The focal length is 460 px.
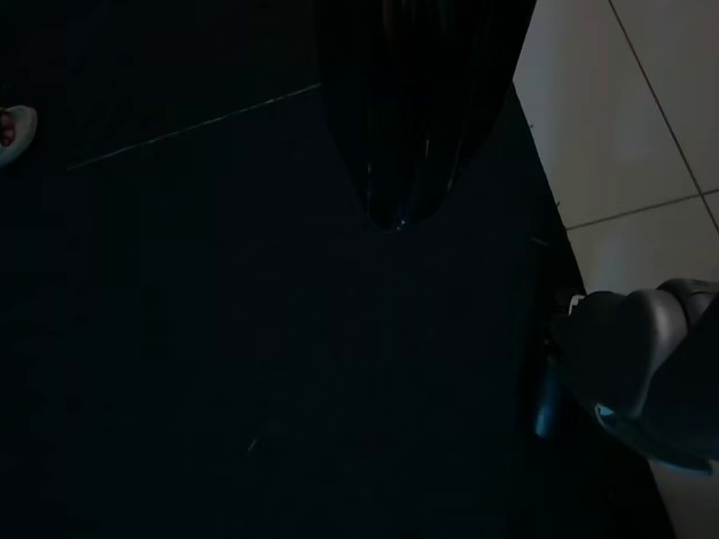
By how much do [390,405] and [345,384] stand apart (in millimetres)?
61

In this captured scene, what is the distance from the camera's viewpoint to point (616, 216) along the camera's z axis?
59.2 centimetres

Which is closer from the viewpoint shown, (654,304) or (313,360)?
(654,304)

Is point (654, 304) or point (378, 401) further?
point (378, 401)

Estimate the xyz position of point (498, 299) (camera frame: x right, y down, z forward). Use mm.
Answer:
(175, 38, 572)

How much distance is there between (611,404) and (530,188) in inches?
15.42

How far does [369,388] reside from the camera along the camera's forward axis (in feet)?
1.853

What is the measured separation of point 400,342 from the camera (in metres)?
0.576

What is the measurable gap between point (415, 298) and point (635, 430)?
0.336 meters

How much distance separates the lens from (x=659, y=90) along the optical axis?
64.8 centimetres

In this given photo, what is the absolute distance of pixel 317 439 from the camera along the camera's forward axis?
1.828 ft

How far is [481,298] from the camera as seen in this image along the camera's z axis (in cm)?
57.6

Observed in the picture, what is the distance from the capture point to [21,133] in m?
0.776

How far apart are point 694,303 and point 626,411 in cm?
7.3

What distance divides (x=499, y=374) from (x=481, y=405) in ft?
0.141

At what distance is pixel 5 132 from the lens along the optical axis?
781mm

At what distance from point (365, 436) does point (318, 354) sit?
0.383 feet

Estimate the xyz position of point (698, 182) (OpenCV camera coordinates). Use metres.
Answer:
(0.450, -0.115, 0.596)

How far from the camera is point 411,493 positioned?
52.3 cm

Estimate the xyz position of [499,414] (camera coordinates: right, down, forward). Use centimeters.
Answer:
(16.3, 16.8, 52.4)

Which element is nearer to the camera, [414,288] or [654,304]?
[654,304]
